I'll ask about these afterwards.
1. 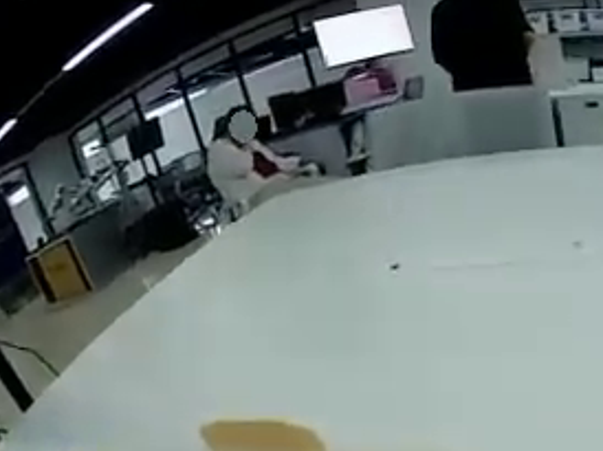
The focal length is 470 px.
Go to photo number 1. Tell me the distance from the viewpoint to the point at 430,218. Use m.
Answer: 0.63 meters.
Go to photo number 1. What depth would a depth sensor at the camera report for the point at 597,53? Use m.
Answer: 3.64 meters.
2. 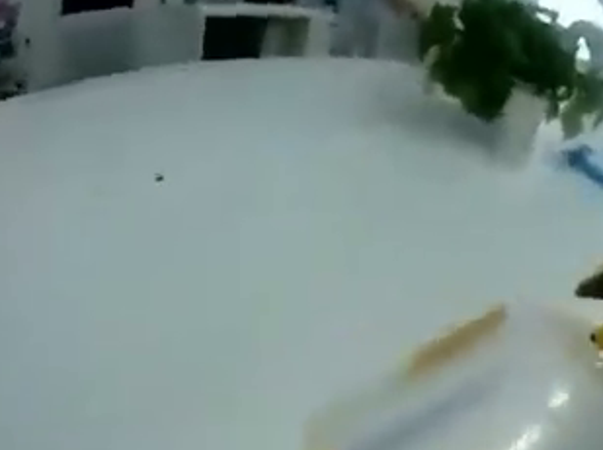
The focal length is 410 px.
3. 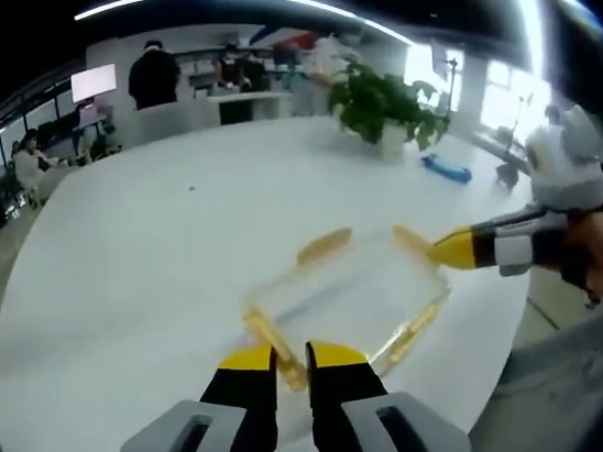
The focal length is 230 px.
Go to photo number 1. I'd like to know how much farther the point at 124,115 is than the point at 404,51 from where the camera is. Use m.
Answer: 2.83 meters.
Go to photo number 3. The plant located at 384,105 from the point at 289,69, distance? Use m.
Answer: 3.92 meters.
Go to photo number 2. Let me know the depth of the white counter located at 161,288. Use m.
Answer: 0.33 meters.
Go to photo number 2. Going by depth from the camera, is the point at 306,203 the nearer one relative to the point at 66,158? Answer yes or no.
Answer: Yes.
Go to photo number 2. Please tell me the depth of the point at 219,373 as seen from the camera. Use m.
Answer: 0.26 meters.
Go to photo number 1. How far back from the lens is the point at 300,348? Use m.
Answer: 0.42 meters.
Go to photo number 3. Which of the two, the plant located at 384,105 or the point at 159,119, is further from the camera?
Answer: The point at 159,119.
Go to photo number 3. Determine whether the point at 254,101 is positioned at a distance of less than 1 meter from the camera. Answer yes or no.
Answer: No.
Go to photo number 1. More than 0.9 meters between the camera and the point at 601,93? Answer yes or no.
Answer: Yes.
